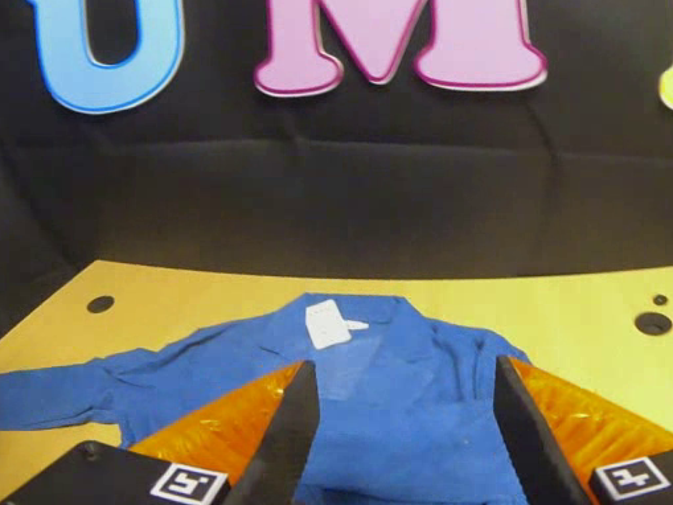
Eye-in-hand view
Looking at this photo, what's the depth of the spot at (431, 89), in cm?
45.2
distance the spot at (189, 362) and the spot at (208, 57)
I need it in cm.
45.1
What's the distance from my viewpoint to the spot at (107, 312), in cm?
63.9
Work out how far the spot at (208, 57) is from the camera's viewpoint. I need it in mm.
490
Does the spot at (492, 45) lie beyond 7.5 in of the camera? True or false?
true
